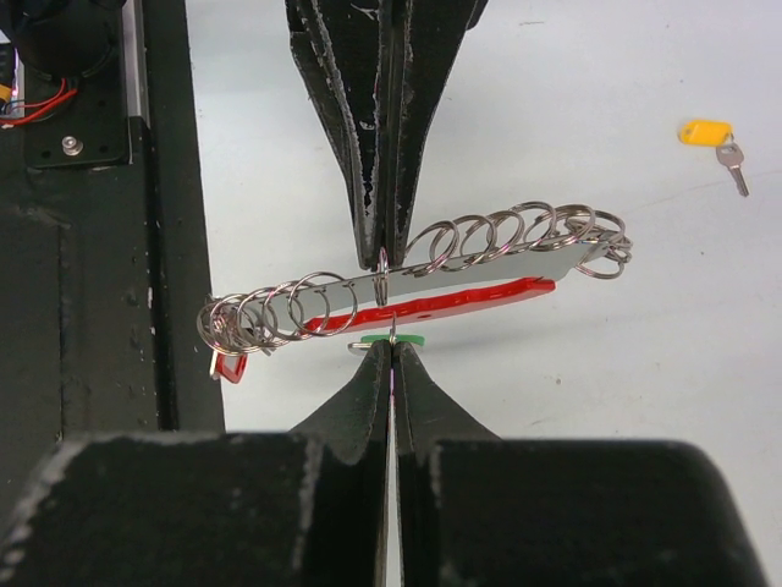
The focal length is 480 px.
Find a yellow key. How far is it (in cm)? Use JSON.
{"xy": [704, 133], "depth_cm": 43.4}
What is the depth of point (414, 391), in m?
0.10
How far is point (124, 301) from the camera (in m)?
0.34
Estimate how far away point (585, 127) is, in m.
0.43
